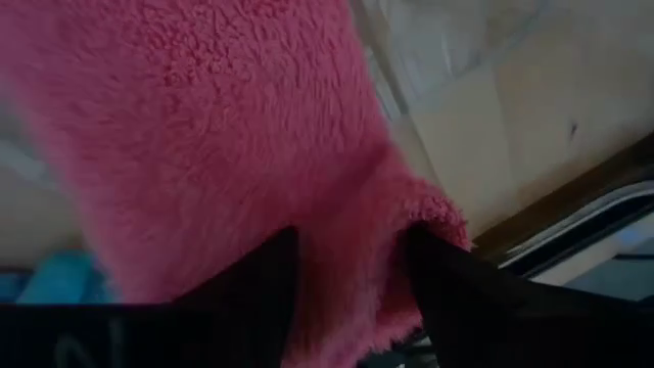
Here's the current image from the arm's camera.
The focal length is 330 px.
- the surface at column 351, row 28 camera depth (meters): 0.121
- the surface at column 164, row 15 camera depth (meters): 0.106
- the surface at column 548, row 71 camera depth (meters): 0.183
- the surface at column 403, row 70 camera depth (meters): 0.155
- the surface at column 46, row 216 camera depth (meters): 0.144
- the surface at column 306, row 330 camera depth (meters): 0.105
